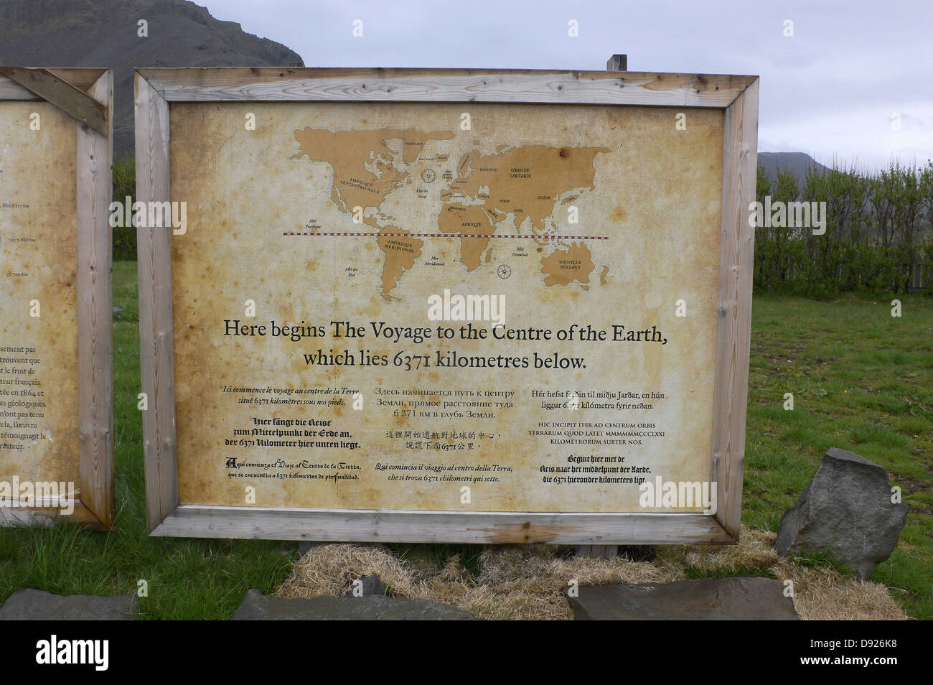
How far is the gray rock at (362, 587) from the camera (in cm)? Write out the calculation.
Endpoints: (344, 595), (385, 592)
True size ≈ 19.8 cm
Size in pixels = √((385 - 344)² + (595 - 592)²) = 41 px
Focal length ≈ 640 px
Distance = focal length · true size / size in pixels = 640 · 19.8 / 41 = 309.1 cm
